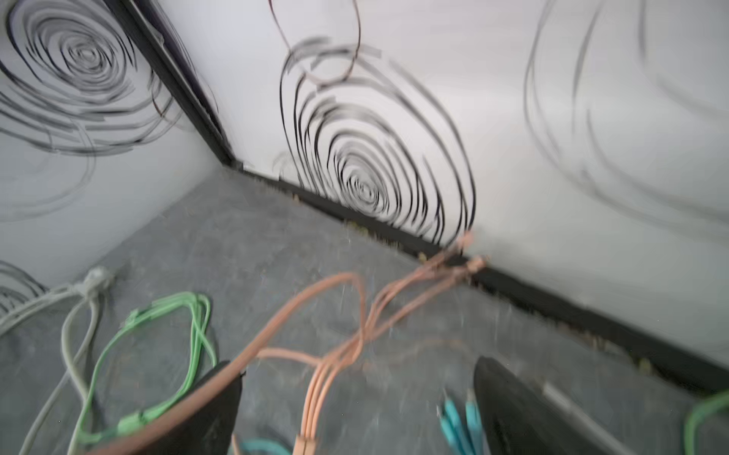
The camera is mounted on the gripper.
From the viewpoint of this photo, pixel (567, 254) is 21.7 cm away.
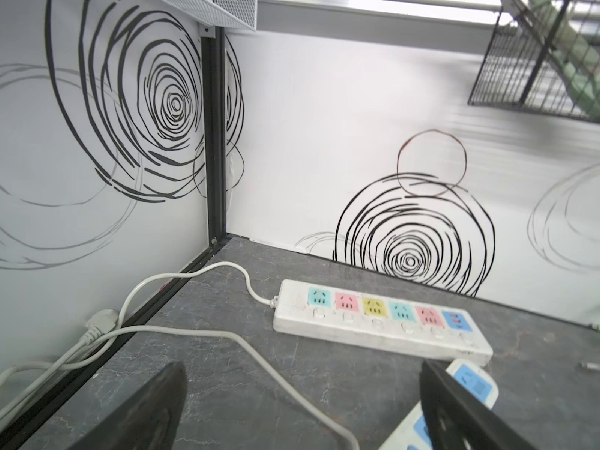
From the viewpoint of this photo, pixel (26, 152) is 24.0 cm away.
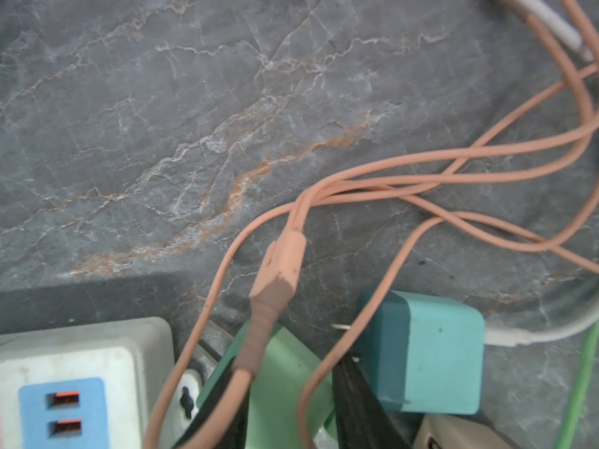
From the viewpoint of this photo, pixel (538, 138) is 13.2 cm away.
